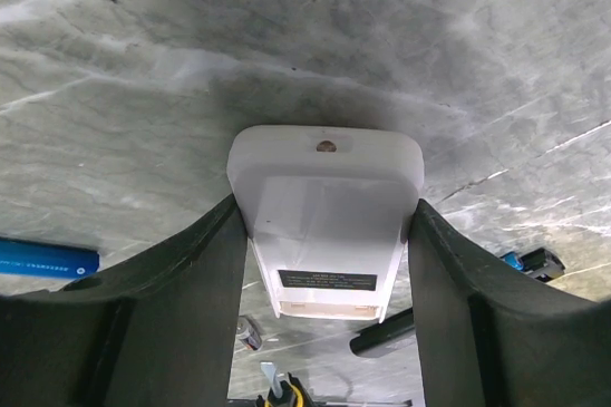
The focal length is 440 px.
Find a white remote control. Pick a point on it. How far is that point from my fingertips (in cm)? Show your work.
Where the fingertips would meet: pixel (332, 204), depth ≈ 14.9 cm
White remote control: pixel (326, 205), depth ≈ 12.7 cm
Ahead = object depth - fingertip depth = 12.7 - 14.9 = -2.2 cm
Right of the fingertips ≈ -0.1 cm
Down from the fingertips ≈ -0.2 cm
Straight-line distance = √(ahead² + right² + down²) = √((-2.2)² + (-0.1)² + (-0.2)²) = 2.2 cm
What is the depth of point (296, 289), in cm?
17.4
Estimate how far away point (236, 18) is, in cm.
9.6
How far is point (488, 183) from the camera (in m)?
0.179
